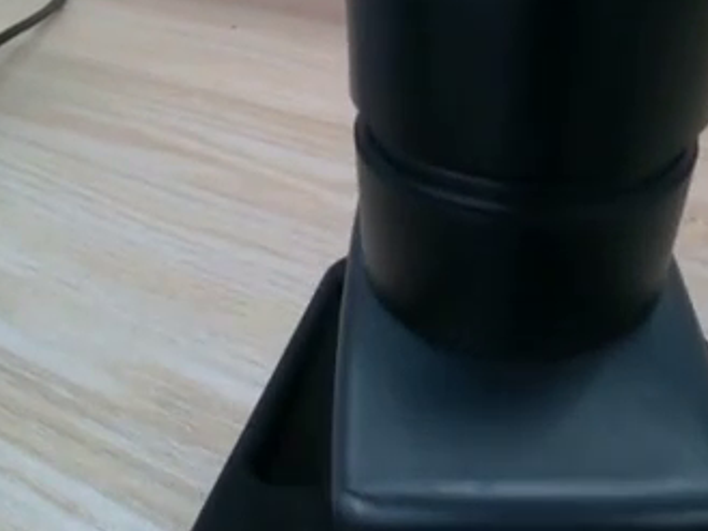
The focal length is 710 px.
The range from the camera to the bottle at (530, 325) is 6.6 cm.
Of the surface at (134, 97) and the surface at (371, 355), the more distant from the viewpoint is the surface at (134, 97).
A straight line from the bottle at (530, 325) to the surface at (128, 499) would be 14.7 cm long.
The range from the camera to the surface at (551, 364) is 6.9 cm.
